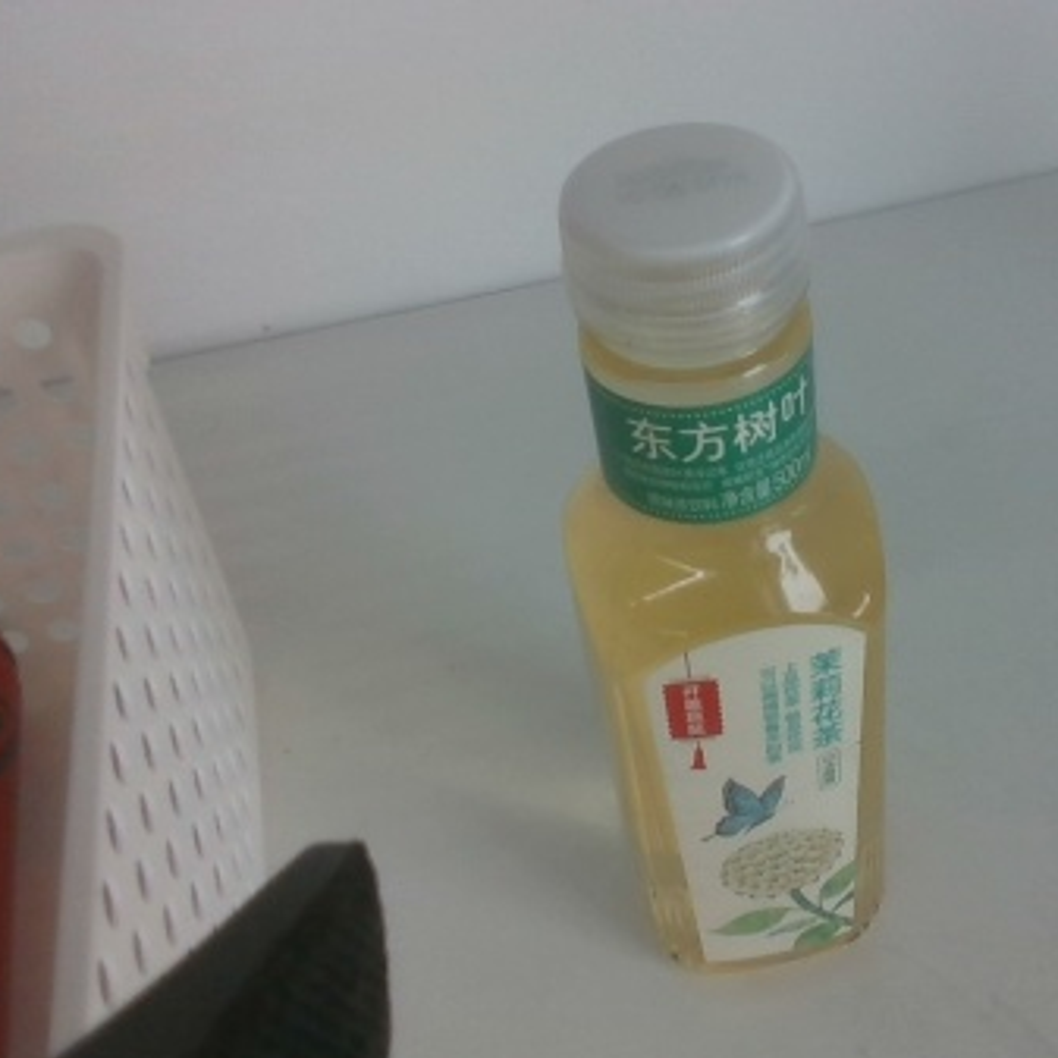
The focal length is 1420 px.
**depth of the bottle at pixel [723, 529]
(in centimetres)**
24.2 centimetres

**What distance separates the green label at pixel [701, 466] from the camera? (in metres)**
0.231 metres

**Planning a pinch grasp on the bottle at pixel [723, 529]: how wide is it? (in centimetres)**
5.6 centimetres

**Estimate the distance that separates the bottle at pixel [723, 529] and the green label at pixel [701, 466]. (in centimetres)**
1.5 centimetres

